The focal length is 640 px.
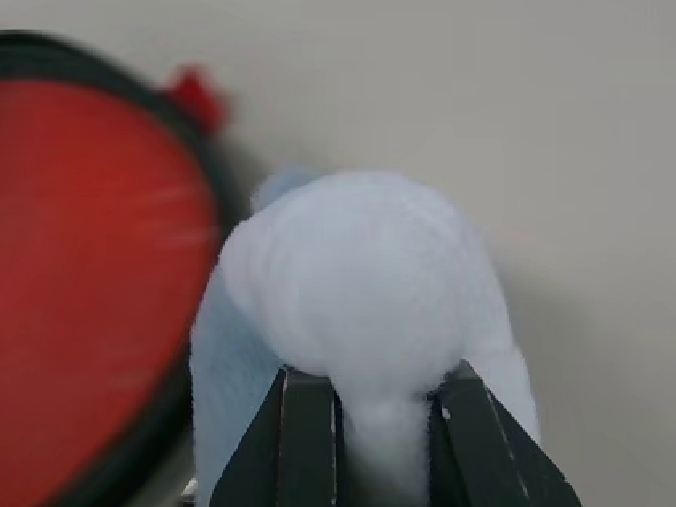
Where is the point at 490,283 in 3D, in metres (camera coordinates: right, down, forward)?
(0.022, 0.004, 0.094)

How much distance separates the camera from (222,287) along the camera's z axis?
9.9 centimetres

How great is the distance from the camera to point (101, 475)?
5.91 inches

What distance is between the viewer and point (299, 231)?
3.32 inches

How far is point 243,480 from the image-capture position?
6.5cm

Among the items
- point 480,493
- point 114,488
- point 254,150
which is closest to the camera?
point 480,493

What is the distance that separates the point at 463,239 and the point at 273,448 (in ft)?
0.131

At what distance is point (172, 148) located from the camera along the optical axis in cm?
19.6

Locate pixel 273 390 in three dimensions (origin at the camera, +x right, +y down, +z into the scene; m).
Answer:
(-0.008, 0.017, 0.075)

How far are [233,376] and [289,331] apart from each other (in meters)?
0.024

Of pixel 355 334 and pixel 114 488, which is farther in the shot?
pixel 114 488

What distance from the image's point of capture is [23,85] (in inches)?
8.12

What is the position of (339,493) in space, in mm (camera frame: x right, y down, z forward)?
(0, 25, 63)

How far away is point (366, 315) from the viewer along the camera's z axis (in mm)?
76

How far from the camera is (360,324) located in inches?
2.98

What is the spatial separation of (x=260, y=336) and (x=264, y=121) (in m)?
0.138

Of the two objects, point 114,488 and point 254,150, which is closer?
point 114,488

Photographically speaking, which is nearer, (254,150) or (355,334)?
(355,334)

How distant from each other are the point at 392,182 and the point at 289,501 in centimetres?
4.7

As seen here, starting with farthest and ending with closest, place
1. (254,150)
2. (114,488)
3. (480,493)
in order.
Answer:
(254,150) → (114,488) → (480,493)

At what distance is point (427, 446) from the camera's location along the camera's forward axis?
7.3 centimetres

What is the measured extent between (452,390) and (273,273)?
0.089 feet
